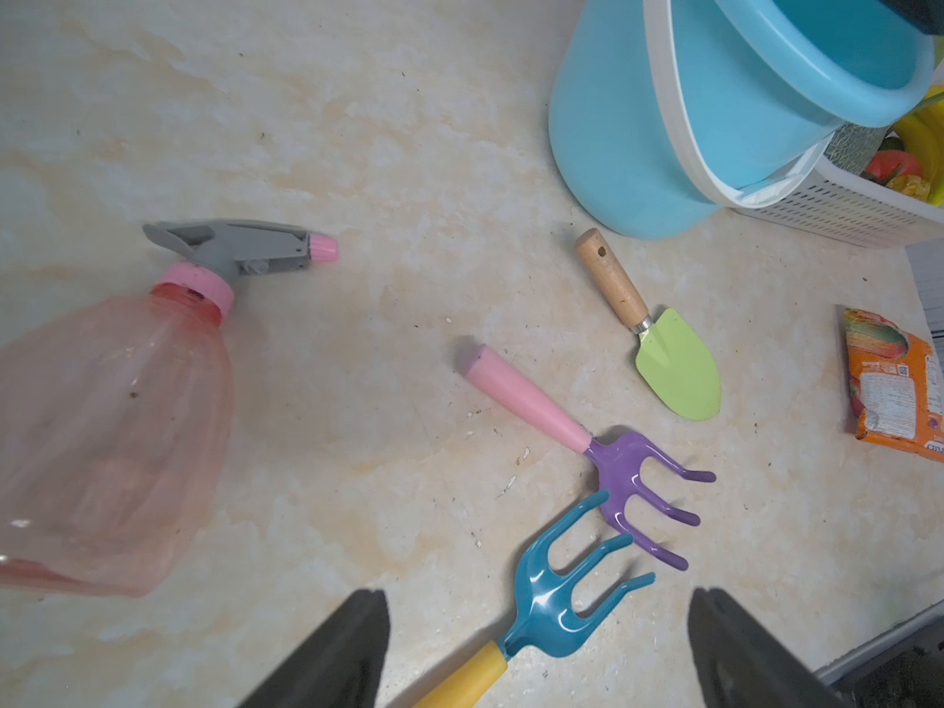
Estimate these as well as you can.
To point right at the pink translucent spray bottle at 91,419, I need to shift 0.158 m to the left and 0.010 m up.
Looking through the camera, the pink translucent spray bottle at 91,419 is about 0.143 m away.
From the hand's current position, the light-green wooden-handled trowel at 677,367 is to the right.
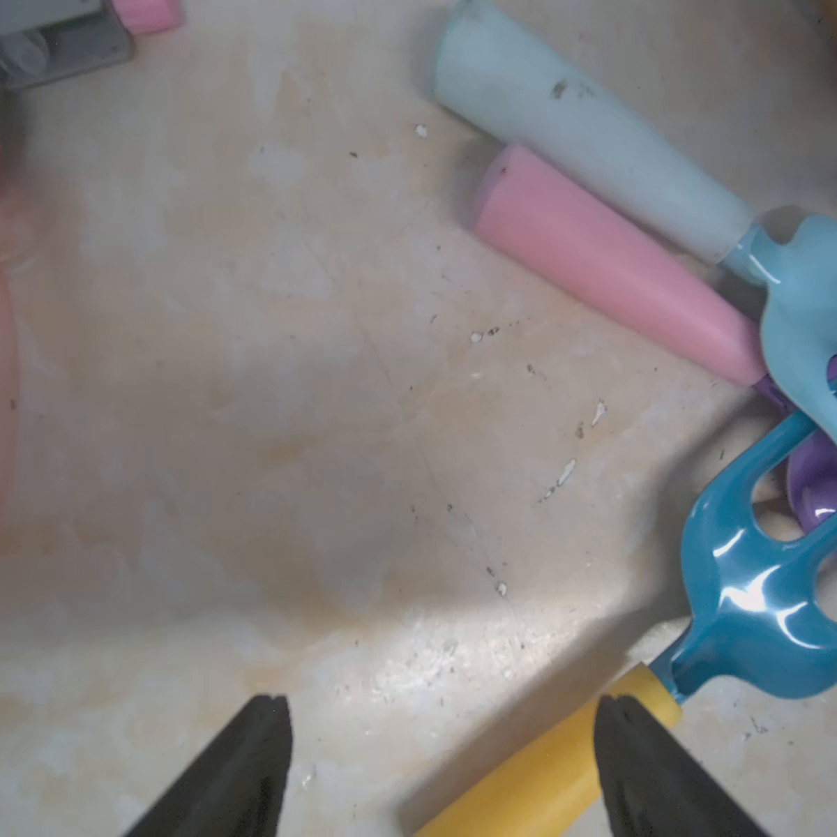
To point right at the yellow handle at 531,797, I need to shift 0.032 m to the right and 0.069 m down.
Looking through the camera, the pink handle at 540,219 is about 0.131 m away.
From the hand's current position, the pink handle at 540,219 is to the right.
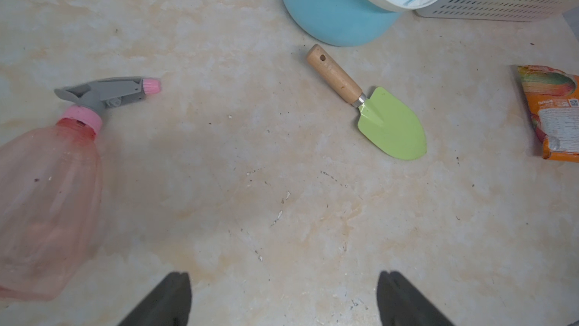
Looking through the camera, the pink spray bottle at 1,237 is about 0.149 m away.
From the hand's current position, the pink spray bottle at 1,237 is to the left.
